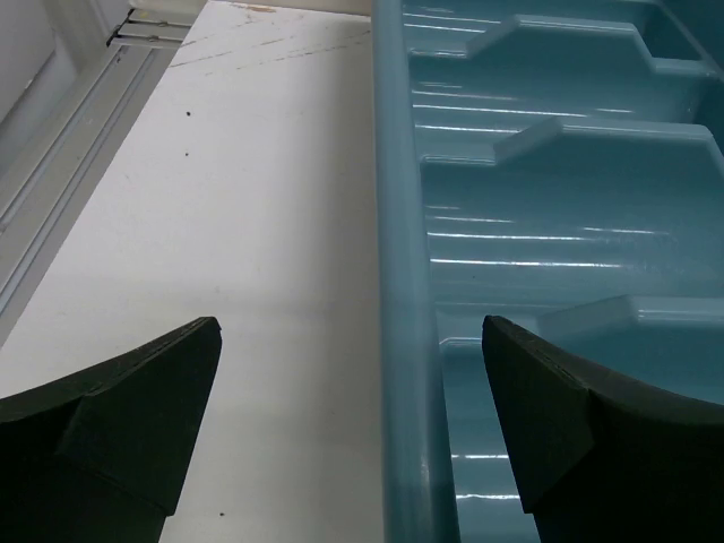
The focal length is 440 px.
Estimate how far from the lens pixel x=303, y=205 is.
(1) 302 millimeters
(2) 160 millimeters
=> (1)
If I'm looking through this camera, how far away is pixel x=577, y=267?
(1) 1258 millimeters
(2) 127 millimeters
(3) 585 millimeters
(4) 272 millimeters
=> (4)
Which lies at a shorter distance from the camera: pixel x=519, y=279 or pixel x=295, y=120?
(1) pixel x=519, y=279
(2) pixel x=295, y=120
=> (1)
